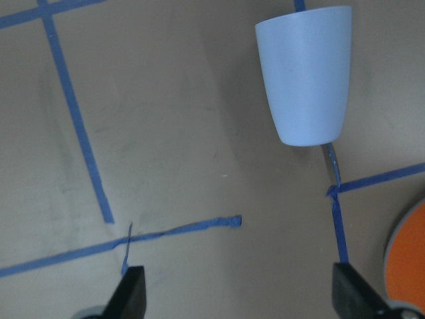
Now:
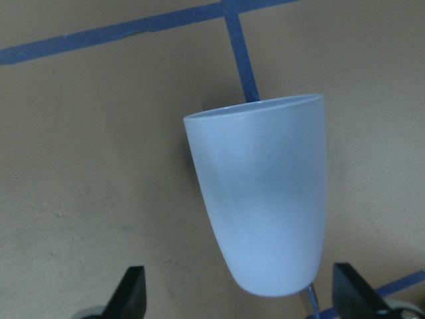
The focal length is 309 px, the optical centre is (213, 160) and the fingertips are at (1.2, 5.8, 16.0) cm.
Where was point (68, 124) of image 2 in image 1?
[176, 34]
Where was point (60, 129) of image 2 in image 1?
[171, 38]
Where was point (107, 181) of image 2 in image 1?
[198, 75]
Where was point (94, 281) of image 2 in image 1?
[187, 142]
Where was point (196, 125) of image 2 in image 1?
[263, 27]
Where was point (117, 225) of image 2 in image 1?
[203, 106]
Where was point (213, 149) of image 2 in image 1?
[273, 41]
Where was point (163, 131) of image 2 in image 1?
[238, 41]
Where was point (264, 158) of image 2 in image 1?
[307, 44]
